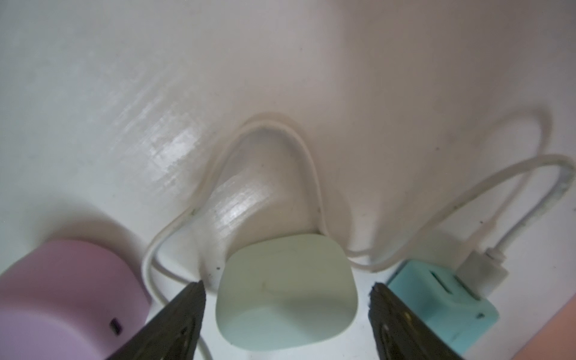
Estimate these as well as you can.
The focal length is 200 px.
Question: Let me know the depth of the spot at (444, 171).
1: 84 millimetres
2: 42 millimetres
3: 170 millimetres
Answer: 1

Question: Let me know the depth of the spot at (410, 166).
1: 82 millimetres
2: 50 millimetres
Answer: 1

Question: Let me know the depth of the spot at (315, 151).
1: 75 millimetres
2: 113 millimetres
3: 257 millimetres
4: 171 millimetres
Answer: 1

Question: Let me know the depth of the spot at (403, 270).
1: 220 millimetres
2: 154 millimetres
3: 108 millimetres
4: 75 millimetres
Answer: 3

